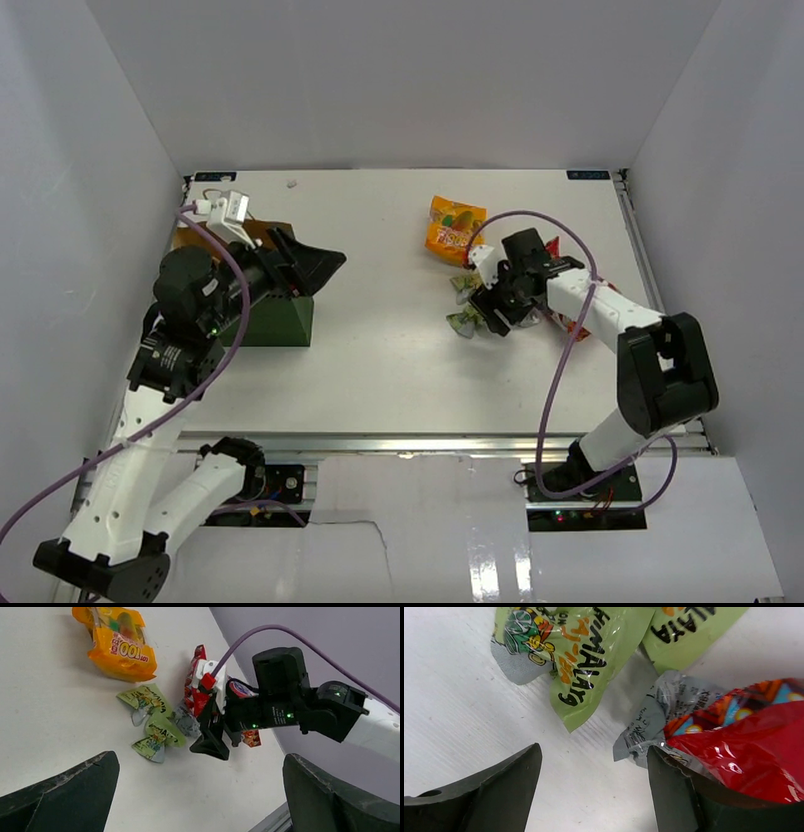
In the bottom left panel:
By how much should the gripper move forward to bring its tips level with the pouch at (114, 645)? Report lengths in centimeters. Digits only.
34.4
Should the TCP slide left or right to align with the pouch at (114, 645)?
left
